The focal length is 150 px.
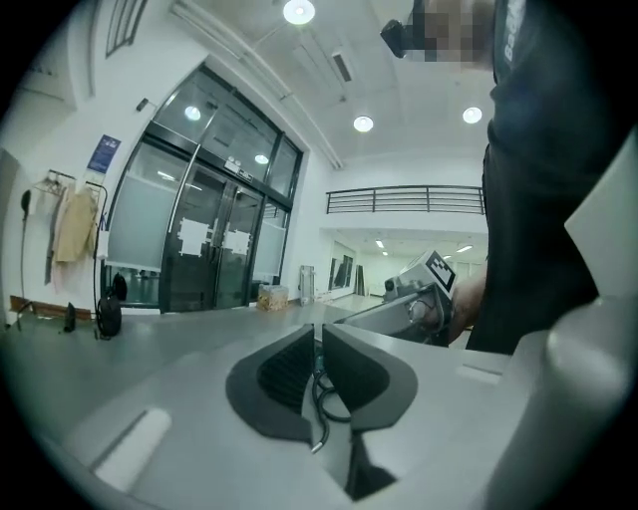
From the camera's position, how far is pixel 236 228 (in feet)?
8.76

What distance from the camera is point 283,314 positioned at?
2982mm

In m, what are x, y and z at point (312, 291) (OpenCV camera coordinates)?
(-0.173, 1.161, 4.300)

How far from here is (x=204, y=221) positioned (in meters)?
2.14

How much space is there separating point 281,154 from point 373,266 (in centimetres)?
723.5

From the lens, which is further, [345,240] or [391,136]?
[345,240]

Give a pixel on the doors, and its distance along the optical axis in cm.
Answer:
(209, 249), 225.6 cm

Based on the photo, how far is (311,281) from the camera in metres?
4.30

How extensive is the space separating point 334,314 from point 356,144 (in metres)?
5.04

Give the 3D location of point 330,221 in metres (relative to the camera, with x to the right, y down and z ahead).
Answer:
(0.370, -0.931, 4.556)

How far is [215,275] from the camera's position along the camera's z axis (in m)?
2.38

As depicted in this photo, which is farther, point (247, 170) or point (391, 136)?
point (391, 136)

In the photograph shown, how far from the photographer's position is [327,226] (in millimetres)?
4566

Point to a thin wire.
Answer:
[320, 397]

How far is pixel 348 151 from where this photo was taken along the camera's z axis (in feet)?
14.70

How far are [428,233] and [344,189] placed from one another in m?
2.83

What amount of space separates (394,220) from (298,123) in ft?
11.89

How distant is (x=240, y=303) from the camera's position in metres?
2.85

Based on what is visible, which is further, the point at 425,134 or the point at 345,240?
the point at 345,240
